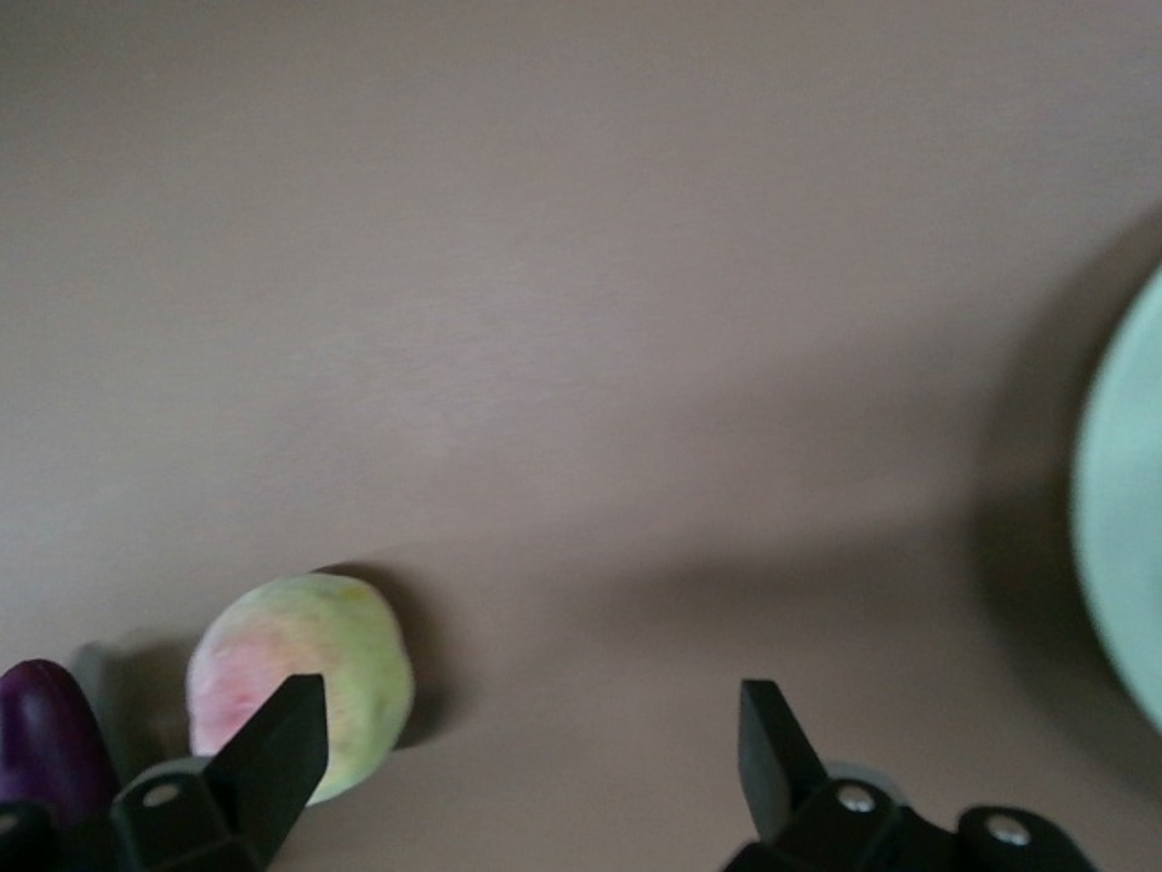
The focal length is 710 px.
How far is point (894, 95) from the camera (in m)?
0.227
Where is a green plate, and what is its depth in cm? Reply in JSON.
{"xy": [1119, 440], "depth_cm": 20.7}
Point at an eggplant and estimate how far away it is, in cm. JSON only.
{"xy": [55, 754], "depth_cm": 27.6}
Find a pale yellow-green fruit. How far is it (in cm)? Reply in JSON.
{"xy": [316, 622], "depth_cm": 24.3}
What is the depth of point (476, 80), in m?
0.253
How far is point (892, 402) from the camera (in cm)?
23.7
